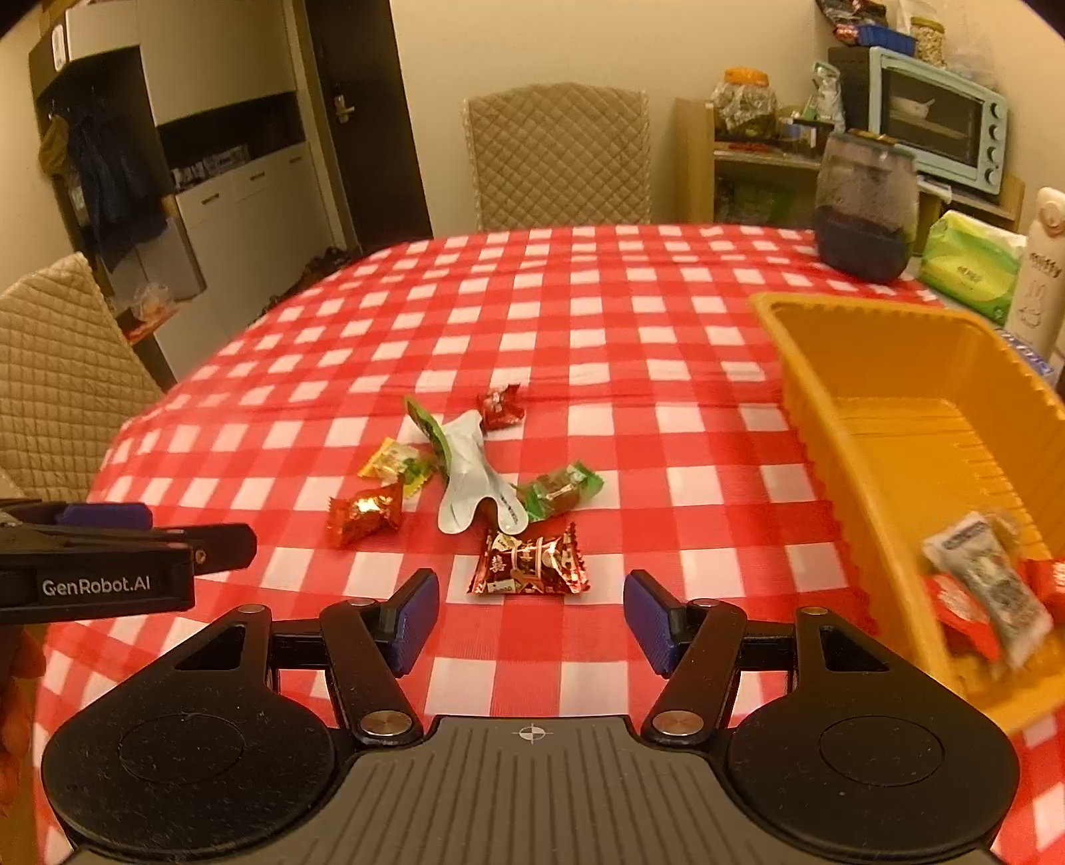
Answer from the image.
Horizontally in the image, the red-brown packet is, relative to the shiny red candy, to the right.
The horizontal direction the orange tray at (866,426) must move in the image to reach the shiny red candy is left.
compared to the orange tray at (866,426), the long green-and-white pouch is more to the left in this shot.
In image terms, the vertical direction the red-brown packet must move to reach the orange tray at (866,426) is up.
